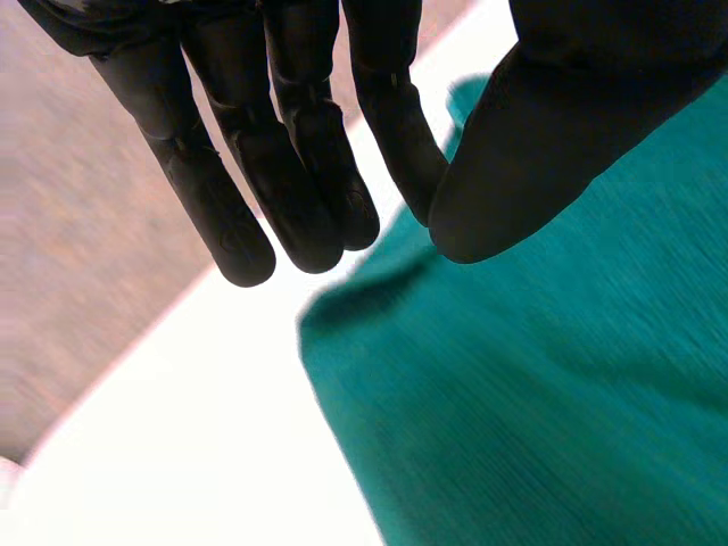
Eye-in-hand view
Input: In this photo, does point (419, 129) lie less than 25 cm from the point the shot was taken from?
Output: yes
Input: From where this photo was taken, how far away is point (346, 457)? Reply in plain English.
Output: Roughly 22.0 cm from the viewpoint.
Input: Estimate the camera's range to point (41, 304). Reply in plain English.
Output: 59.2 cm or so.
Input: Give me the range from the camera to point (382, 514). Reply in plain English.
Output: Somewhere near 18.6 cm.
Input: Determine whether point (178, 258) or point (11, 198) is closer to the camera. Reply in plain English.
Output: The nearer one is point (11, 198).
Input: If I drew a straight line from point (11, 198) to point (81, 132), how long would it be? Reply in plain English.
Output: Just about 11.8 cm.
Input: Find the depth of point (81, 132). Reply in plain English.
Output: It's roughly 57.7 cm from the lens.
